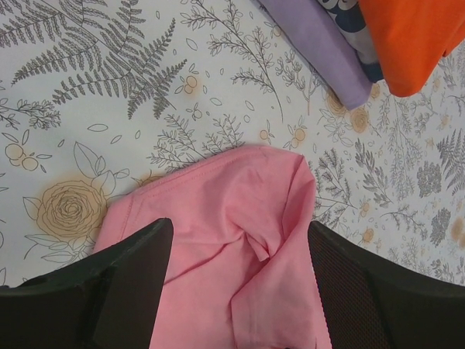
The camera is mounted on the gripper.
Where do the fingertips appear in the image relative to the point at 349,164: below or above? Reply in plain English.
The fingertips appear below the point at 349,164 in the image.

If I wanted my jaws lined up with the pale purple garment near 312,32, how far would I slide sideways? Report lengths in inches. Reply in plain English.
To be in line with the pale purple garment near 312,32, the fingertips should slide 2.4 inches right.

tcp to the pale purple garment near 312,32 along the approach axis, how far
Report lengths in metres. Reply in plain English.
The approach depth from the fingertips to the pale purple garment near 312,32 is about 0.181 metres.

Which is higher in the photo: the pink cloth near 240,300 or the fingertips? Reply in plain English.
In the photo, the fingertips appear higher than the pink cloth near 240,300.

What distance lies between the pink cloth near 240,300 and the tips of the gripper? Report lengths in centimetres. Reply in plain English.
The separation between the fingertips and the pink cloth near 240,300 measures 14.6 centimetres.

